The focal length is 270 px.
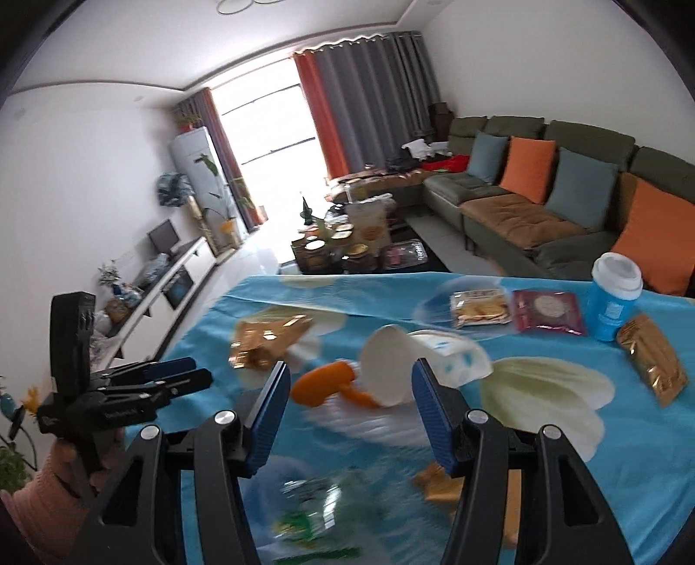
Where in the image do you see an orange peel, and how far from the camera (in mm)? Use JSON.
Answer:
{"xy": [324, 385], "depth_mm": 197}

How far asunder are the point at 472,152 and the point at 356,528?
2285 millimetres

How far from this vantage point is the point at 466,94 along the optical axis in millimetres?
2015

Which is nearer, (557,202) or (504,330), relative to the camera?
(504,330)

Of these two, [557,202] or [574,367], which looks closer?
[574,367]

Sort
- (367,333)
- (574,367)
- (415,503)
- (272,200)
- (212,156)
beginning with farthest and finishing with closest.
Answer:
1. (272,200)
2. (212,156)
3. (367,333)
4. (574,367)
5. (415,503)

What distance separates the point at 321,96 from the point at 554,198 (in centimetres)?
292.5

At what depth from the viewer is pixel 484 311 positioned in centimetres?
24.5

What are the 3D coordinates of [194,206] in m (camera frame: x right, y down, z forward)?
(-1.805, -1.103, 2.577)

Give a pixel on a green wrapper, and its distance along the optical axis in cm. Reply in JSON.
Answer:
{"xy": [304, 517], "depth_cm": 13.9}

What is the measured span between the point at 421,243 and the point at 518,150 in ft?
3.396

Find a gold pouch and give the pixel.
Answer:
[652, 361]

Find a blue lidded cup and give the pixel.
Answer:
(615,300)

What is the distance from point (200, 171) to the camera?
256.0 cm

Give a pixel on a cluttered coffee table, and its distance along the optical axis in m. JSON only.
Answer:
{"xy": [348, 248], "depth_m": 1.000}

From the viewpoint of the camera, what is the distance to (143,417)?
0.130 m

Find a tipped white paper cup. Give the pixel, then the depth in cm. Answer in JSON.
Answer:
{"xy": [391, 365], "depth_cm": 16.9}

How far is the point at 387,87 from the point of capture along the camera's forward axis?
2551 millimetres

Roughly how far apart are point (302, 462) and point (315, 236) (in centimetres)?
110.0

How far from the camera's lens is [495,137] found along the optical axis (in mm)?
1437

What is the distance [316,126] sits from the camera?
282.8cm

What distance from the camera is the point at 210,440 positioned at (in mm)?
60

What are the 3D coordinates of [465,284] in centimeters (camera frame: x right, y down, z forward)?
(13.3, -2.0, 29.0)
